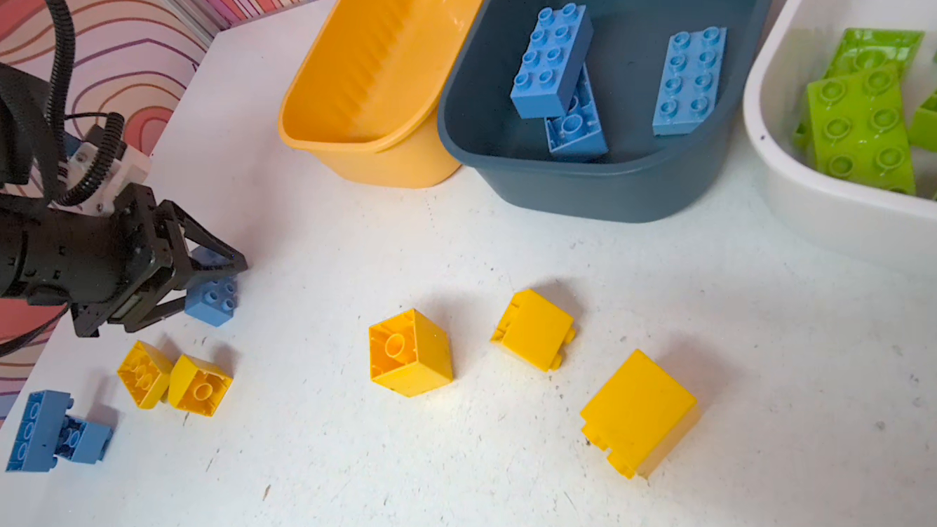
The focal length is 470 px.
Find the true width of the blue brick near (564, 31). (in cm) Leave out the unit. Answer: 3.4
